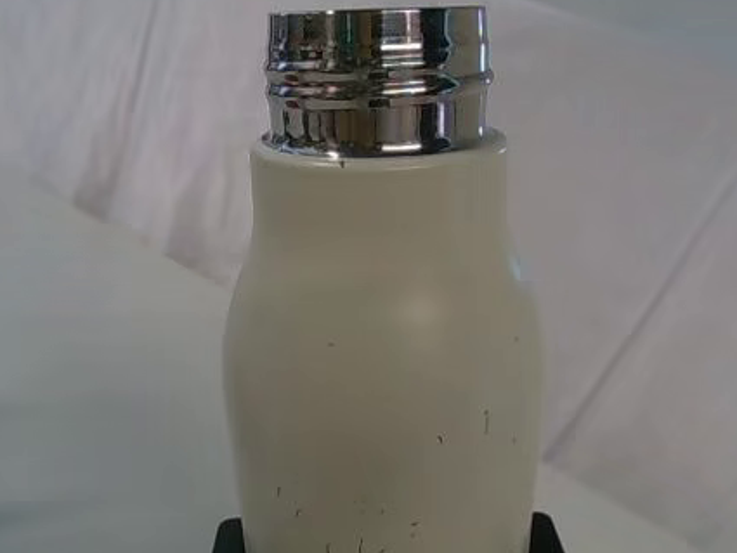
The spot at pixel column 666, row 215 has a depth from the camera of 50.3 cm.
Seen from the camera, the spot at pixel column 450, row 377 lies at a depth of 11.4 cm.
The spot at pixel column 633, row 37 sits 50.6 cm from the camera.
